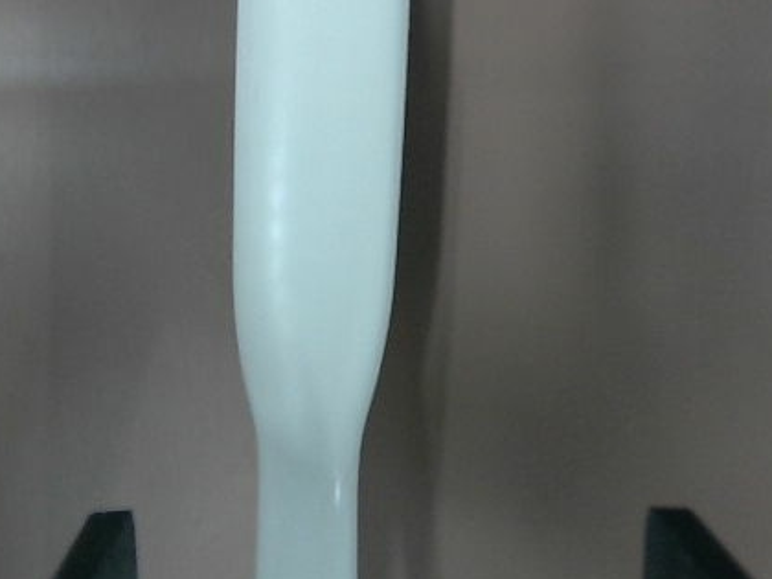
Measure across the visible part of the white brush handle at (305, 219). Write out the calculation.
Physical span ≈ 3.6 cm
Edge pixels: (234, 217), (398, 223)
Apparent span = √((398 - 234)² + (223 - 217)²) = 164 px
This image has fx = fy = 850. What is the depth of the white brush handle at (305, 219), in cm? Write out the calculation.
Depth = focal length · physical span / apparent span = 850 · 3.6 / 164 = 18.7 cm
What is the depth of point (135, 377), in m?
0.240
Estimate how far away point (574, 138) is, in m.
0.240
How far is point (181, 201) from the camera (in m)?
0.235
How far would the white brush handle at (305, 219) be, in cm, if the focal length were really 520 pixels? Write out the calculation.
Depth = focal length · physical span / apparent span = 520 · 3.6 / 164 = 11.4 cm
